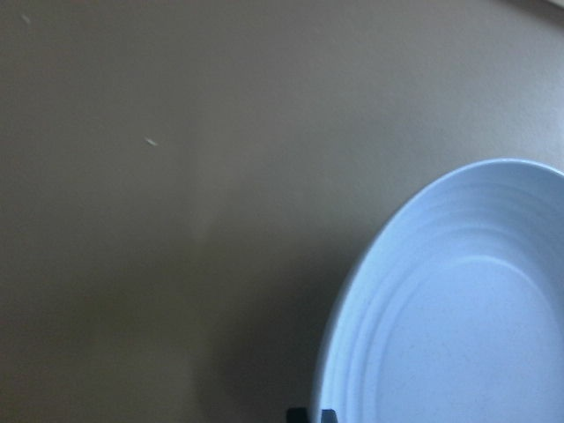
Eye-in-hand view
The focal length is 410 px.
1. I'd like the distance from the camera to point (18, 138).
About 17.9cm
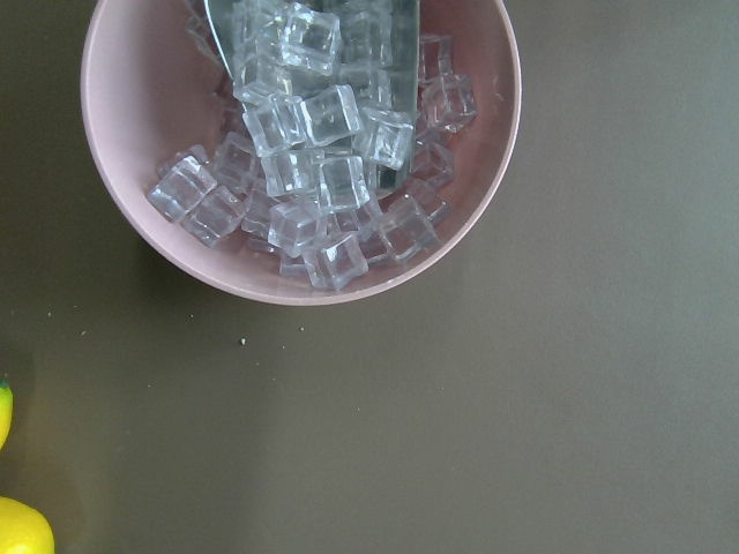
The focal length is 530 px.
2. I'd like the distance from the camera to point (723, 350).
About 34.5cm
